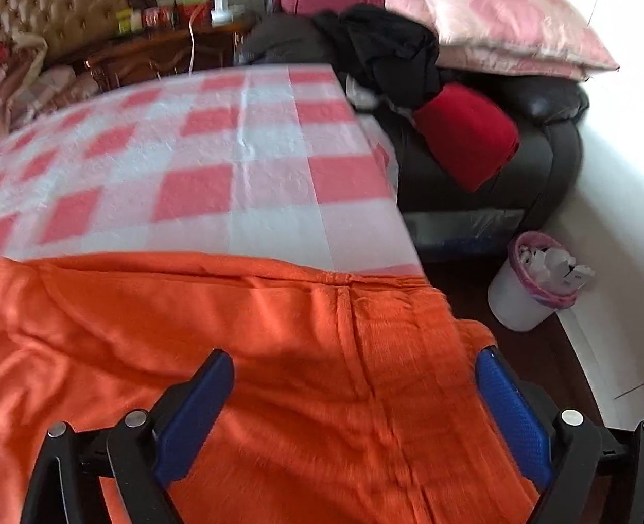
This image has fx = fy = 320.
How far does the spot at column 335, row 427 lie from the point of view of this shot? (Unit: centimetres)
That's 10.1 centimetres.
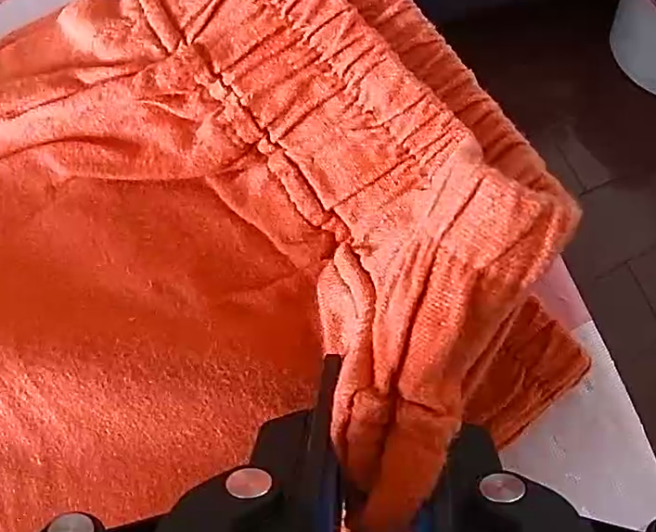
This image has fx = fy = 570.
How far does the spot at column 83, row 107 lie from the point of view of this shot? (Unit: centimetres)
That's 15.0 centimetres.
